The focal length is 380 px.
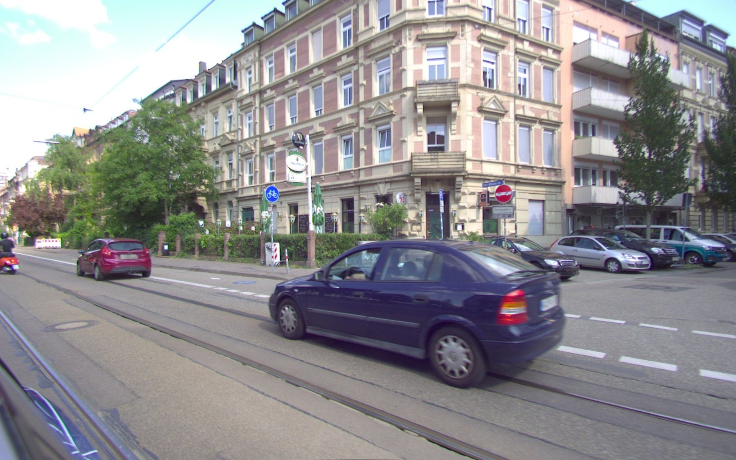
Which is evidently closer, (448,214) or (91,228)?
(448,214)

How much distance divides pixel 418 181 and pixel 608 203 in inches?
541

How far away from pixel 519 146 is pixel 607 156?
6666 mm

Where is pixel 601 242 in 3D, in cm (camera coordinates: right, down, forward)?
(993, 54, 1590)

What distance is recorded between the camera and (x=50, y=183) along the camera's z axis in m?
47.6

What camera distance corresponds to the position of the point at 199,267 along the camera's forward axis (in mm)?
16893

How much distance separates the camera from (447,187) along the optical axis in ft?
63.7

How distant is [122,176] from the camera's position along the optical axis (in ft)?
85.4

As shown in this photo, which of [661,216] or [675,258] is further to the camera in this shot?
[661,216]

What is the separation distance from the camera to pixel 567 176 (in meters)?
22.9

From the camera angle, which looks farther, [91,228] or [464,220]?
[91,228]

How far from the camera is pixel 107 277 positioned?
40.3 feet

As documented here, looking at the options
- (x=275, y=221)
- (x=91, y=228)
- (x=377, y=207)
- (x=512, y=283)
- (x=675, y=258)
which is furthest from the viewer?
(x=91, y=228)

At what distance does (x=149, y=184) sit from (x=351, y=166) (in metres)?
14.0

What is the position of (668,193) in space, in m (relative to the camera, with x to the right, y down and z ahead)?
(14.45, -1.60, 18.07)

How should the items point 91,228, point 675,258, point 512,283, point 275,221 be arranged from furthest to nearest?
point 91,228 > point 275,221 > point 675,258 > point 512,283

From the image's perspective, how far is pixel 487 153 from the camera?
20.2 metres

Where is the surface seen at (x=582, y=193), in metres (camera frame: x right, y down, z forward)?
(13.06, -2.06, 22.71)

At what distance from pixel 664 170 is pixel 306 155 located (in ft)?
54.7

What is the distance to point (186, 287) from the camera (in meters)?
10.7

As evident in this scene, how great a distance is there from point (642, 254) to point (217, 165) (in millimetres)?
30882

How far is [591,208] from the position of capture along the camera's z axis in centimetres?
2388

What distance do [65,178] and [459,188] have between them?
48066 mm
